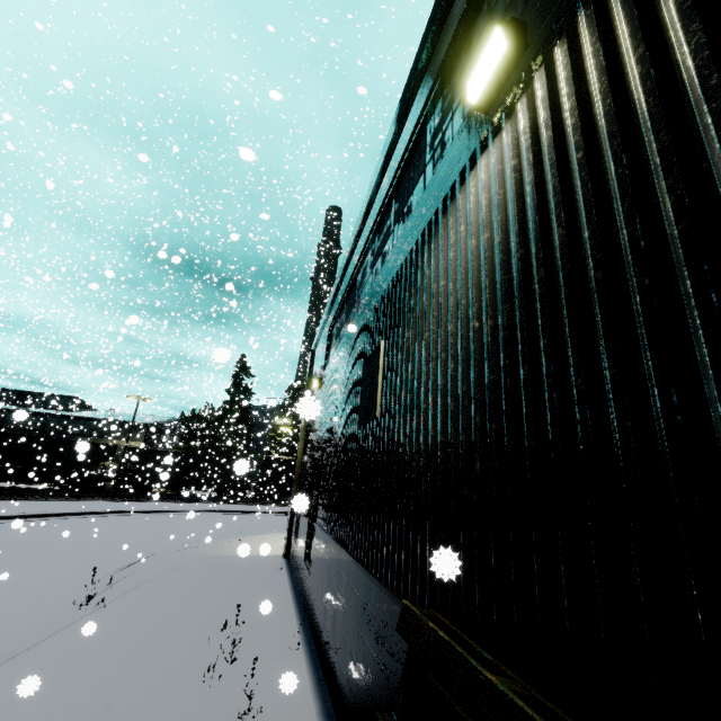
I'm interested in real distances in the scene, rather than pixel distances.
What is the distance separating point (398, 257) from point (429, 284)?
4.56ft

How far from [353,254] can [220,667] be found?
788 centimetres

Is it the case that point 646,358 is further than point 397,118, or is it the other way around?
point 397,118

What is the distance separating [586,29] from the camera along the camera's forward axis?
1.82 meters

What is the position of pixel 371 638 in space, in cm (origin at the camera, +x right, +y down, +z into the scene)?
(10, 269, 350)

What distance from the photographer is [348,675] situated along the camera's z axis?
13.1 ft

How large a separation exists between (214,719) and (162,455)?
37.3 meters

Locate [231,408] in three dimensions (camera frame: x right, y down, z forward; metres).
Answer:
(-18.27, 6.78, 51.06)

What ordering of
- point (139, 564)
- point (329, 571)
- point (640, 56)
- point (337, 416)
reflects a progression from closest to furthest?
point (640, 56) < point (329, 571) < point (337, 416) < point (139, 564)

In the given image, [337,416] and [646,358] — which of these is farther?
[337,416]

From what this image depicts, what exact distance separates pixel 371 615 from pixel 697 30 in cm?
450

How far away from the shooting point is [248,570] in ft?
34.3

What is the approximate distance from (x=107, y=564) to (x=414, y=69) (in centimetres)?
1437

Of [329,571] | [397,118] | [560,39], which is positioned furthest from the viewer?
[329,571]

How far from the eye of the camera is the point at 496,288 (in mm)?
2270

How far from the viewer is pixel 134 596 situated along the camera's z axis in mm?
7645

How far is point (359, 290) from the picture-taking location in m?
7.84

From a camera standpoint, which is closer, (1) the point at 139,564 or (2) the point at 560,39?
(2) the point at 560,39

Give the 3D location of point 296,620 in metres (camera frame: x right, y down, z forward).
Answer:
(-1.25, 5.12, 7.10)

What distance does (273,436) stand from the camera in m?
48.8

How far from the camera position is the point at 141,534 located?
1623cm

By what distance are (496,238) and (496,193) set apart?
35 centimetres

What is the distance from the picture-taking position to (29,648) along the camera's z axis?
5.21 meters
